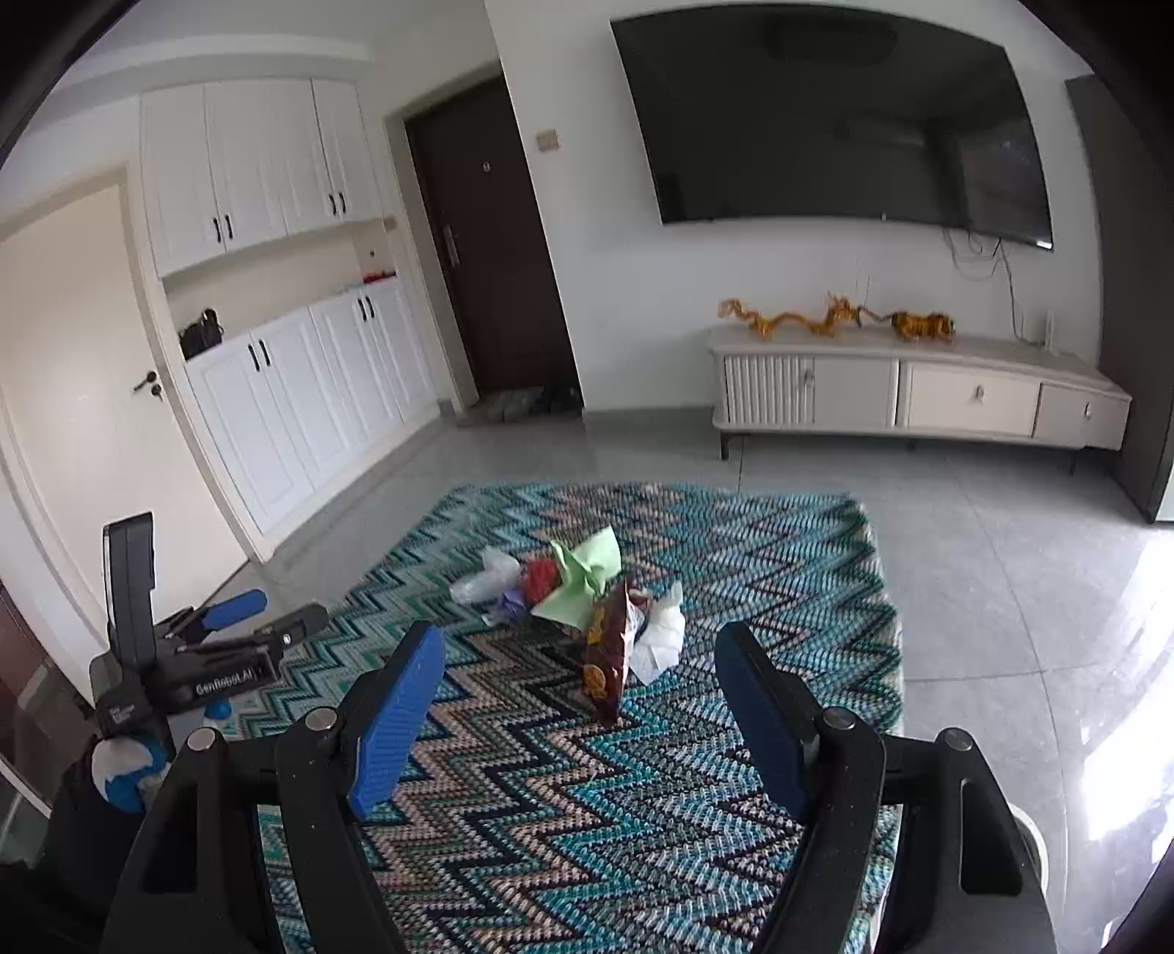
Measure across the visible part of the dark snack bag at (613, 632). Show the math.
Real size ≈ 9.5 cm
Opposite edges: (593, 708), (626, 585)
Apparent size = √((626 − 593)² + (708 − 585)²) = 127 px
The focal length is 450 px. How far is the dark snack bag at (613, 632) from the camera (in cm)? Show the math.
Distance = focal length × real size ÷ apparent size = 450 × 9.5 ÷ 127 = 33.7 cm
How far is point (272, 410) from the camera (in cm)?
163.5
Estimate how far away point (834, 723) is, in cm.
7.0
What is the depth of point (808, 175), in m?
1.028
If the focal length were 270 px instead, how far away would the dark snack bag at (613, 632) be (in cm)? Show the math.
Distance = focal length × real size ÷ apparent size = 270 × 9.5 ÷ 127 = 20.2 cm
